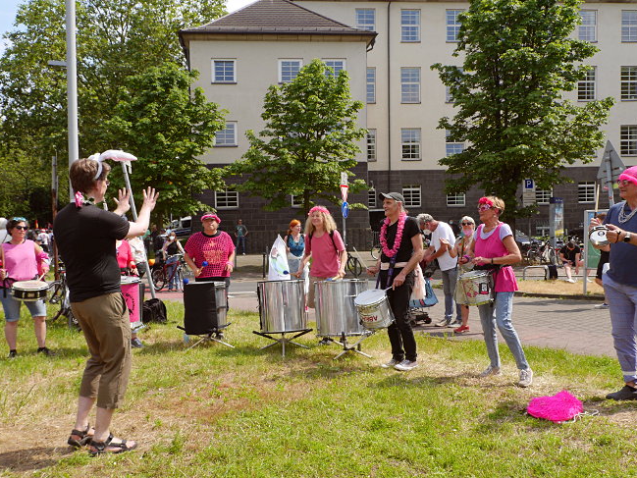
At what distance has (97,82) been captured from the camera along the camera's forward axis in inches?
1283

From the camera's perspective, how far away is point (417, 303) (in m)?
9.92

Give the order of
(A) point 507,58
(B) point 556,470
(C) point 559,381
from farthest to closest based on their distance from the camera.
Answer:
1. (A) point 507,58
2. (C) point 559,381
3. (B) point 556,470

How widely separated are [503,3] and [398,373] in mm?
20163

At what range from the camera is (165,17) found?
34.5 metres

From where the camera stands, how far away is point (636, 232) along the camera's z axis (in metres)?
4.81

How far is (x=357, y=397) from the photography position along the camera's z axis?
545cm

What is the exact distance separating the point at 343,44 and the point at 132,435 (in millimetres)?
31093

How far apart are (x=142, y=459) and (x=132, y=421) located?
0.93 metres

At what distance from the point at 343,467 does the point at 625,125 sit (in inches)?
1620

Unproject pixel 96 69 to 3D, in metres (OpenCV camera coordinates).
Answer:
(-12.32, -9.43, 32.19)

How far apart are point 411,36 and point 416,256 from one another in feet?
112

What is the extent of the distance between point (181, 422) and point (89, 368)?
1.00m

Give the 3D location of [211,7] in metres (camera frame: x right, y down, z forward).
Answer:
(-6.69, -14.48, 36.21)

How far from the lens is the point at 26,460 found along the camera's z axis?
4.17 m

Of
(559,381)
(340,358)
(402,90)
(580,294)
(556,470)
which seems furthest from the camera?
(402,90)

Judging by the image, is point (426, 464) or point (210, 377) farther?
point (210, 377)

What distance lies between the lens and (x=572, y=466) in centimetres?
379

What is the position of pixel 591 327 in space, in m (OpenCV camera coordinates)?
(4.38, 1.42, 9.27)

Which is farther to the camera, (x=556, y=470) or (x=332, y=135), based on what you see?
(x=332, y=135)

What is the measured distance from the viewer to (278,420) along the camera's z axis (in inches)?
189

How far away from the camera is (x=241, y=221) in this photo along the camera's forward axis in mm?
32386

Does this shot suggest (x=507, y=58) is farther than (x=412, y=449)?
Yes
